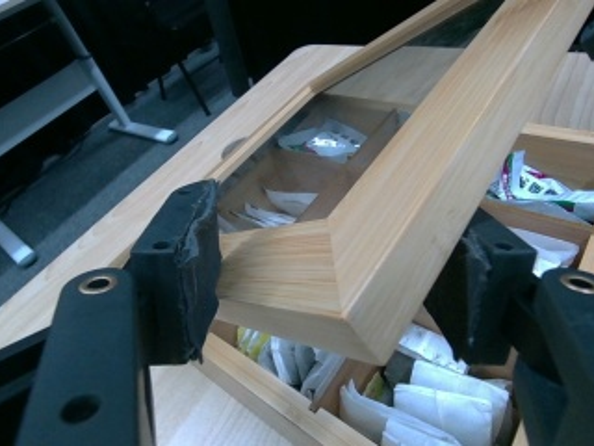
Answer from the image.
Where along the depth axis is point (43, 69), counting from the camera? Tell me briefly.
179.2 centimeters from the camera.
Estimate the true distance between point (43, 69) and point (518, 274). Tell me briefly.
Roughly 220.9 centimeters.
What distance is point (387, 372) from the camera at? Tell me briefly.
20.1 centimeters from the camera.
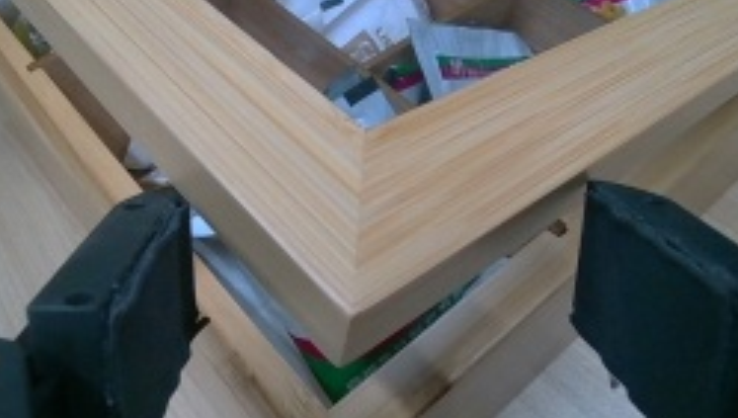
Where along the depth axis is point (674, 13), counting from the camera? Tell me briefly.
16.1 centimeters from the camera.
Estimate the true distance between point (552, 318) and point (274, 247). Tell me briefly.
Roughly 9.7 centimeters.
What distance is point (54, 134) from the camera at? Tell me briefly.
16.9 centimeters from the camera.
